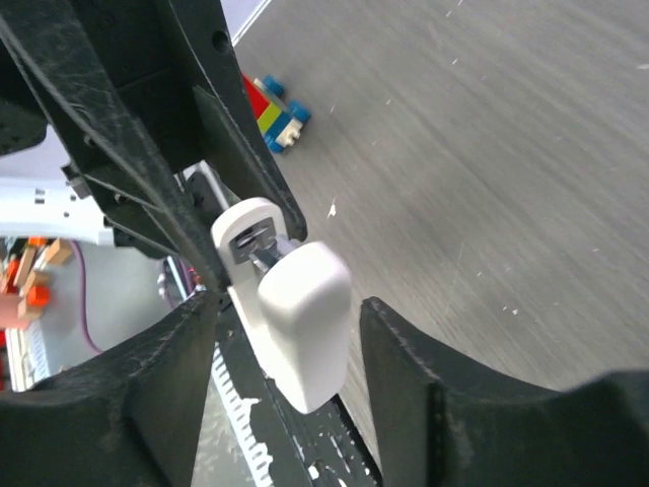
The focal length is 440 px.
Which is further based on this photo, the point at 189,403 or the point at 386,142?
the point at 386,142

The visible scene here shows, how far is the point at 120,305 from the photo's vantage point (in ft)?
2.119

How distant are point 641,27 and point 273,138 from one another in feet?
1.121

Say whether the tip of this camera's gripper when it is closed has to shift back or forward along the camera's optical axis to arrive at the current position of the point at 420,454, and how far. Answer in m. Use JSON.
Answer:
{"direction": "back", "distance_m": 0.068}

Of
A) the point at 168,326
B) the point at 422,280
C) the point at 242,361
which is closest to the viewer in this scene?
the point at 168,326

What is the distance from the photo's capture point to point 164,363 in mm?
88

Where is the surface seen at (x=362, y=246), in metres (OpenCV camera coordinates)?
(0.037, 0.003, 0.447)

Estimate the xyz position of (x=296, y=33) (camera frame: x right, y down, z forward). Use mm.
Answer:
(-36, -267, 559)

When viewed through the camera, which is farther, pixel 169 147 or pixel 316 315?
pixel 169 147

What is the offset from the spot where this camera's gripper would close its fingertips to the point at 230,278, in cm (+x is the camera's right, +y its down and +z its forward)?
(-2.1, -0.7, 1.0)

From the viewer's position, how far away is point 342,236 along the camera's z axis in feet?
1.517

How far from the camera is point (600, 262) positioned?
1.106 feet

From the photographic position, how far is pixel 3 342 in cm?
227.3

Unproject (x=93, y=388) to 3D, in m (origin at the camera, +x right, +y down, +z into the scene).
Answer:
(-0.036, 0.022, 0.065)

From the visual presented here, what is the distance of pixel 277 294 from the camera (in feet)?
0.432

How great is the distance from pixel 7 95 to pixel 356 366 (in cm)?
34.6

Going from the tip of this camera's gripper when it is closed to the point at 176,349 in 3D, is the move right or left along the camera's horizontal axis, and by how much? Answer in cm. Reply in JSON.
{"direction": "left", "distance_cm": 2.1}

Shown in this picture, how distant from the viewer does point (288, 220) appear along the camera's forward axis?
0.545 feet

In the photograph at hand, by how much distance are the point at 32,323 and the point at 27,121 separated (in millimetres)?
681

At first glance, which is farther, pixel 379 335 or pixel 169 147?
pixel 169 147

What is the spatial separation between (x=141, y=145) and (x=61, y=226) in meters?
0.330

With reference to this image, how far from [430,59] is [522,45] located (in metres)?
0.085

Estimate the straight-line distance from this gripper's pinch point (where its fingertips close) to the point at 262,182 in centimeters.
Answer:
4.6

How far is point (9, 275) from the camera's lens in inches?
32.89

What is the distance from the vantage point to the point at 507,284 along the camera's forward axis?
1.209ft

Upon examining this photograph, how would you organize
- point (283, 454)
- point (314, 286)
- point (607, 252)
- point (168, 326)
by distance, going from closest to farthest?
1. point (168, 326)
2. point (314, 286)
3. point (607, 252)
4. point (283, 454)

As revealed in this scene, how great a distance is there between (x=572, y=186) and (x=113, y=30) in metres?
0.341
